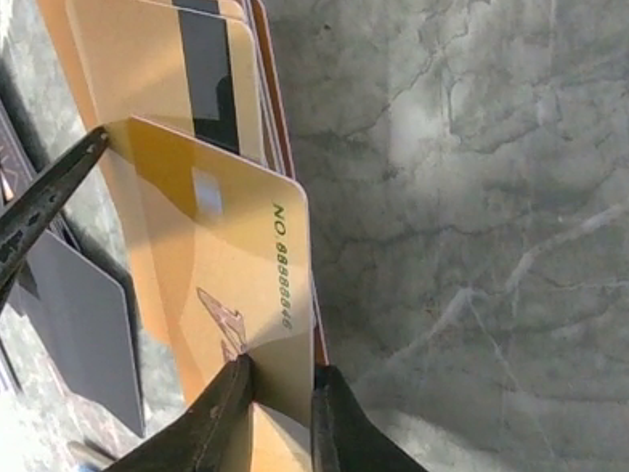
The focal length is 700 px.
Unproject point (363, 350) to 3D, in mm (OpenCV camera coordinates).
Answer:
(10, 24, 144)

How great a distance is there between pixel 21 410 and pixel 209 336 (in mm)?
309

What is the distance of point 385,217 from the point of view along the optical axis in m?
0.12

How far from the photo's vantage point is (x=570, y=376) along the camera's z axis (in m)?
0.11

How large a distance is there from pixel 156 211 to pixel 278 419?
0.05m

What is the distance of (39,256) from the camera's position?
24.8 centimetres

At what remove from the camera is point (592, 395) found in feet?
0.35

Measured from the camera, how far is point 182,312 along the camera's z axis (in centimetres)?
16.0

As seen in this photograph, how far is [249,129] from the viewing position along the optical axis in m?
0.12

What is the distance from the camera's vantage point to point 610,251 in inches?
3.76

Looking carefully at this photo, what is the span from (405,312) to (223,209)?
0.04 m

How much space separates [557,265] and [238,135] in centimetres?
5.6

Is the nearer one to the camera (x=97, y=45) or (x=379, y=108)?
(x=379, y=108)

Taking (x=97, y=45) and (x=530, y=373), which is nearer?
(x=530, y=373)

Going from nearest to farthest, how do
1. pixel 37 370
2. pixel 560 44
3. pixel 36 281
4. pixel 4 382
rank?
pixel 560 44, pixel 36 281, pixel 37 370, pixel 4 382

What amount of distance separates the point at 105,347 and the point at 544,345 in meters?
0.18

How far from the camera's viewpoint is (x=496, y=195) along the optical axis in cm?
10.6

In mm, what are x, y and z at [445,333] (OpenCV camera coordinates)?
(24, 18, 125)

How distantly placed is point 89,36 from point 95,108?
1.6cm

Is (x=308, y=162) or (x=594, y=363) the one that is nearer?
(x=594, y=363)

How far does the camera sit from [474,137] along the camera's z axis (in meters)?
0.10

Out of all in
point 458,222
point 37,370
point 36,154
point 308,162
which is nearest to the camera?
point 458,222

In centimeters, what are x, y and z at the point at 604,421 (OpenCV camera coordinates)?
(4.5, 2.9, 10.7)
